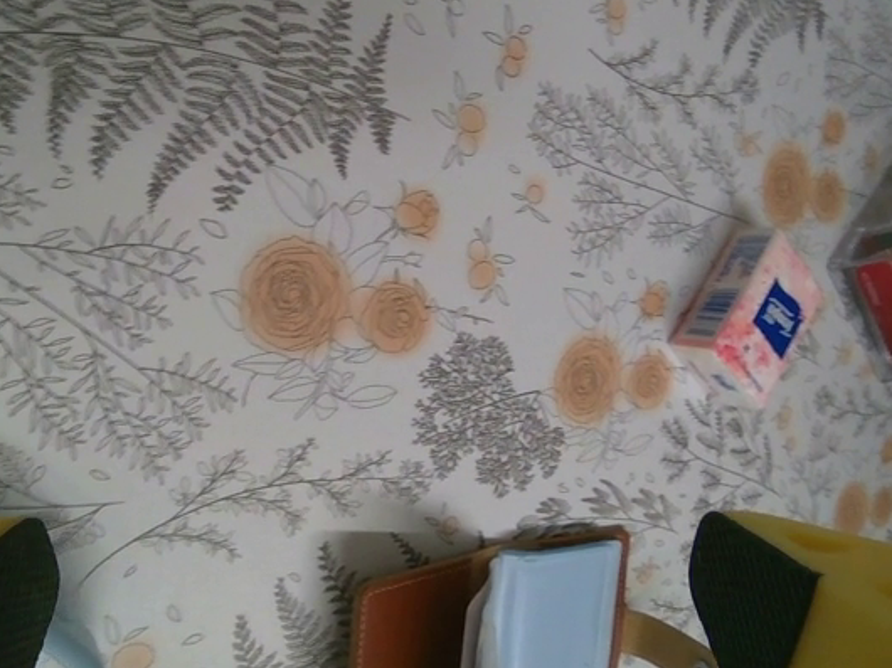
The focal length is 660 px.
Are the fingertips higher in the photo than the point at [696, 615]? Yes.
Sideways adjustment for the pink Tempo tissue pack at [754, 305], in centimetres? right 18.3
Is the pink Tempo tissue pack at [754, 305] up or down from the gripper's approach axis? down
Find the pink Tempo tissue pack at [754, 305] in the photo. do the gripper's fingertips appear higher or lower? Lower.
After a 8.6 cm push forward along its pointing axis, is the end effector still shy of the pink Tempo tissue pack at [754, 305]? Yes.
